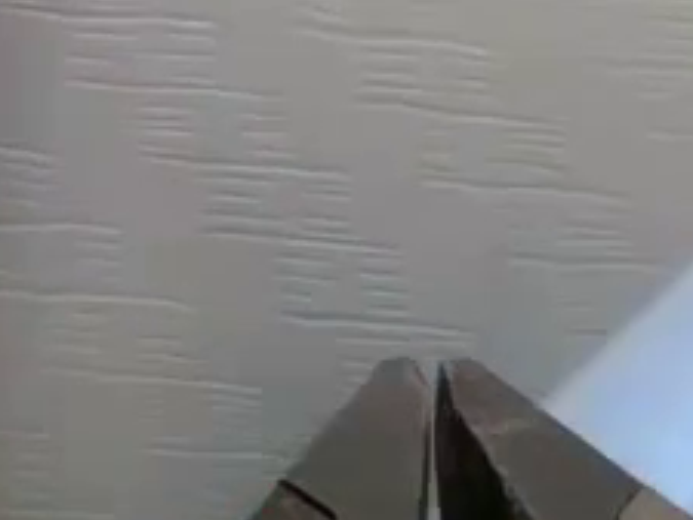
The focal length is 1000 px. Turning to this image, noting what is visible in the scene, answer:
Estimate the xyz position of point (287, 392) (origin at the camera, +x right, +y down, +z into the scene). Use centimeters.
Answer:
(-0.6, 1.5, 11.2)

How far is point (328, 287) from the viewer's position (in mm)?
113

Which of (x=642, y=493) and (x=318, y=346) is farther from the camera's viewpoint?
(x=318, y=346)

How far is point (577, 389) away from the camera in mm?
113

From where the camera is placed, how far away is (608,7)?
0.116m

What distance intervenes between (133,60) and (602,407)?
0.217ft

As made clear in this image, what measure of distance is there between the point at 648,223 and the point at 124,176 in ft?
0.197

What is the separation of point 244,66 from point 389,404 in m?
0.045

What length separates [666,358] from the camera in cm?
11.5

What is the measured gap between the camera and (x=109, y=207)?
0.112 metres

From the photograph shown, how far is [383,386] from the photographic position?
9.6 cm

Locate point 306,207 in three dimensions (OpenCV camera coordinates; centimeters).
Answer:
(-0.5, -0.6, 11.3)

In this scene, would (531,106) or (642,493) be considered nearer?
(642,493)

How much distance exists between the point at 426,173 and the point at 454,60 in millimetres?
14

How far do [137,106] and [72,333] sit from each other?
0.087 ft

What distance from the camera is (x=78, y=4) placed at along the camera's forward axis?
114 mm

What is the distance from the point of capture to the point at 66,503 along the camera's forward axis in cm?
11.0

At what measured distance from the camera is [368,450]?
0.081m

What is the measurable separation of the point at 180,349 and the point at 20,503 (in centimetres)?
2.4

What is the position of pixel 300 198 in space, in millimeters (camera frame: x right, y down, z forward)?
(-5, -7, 113)
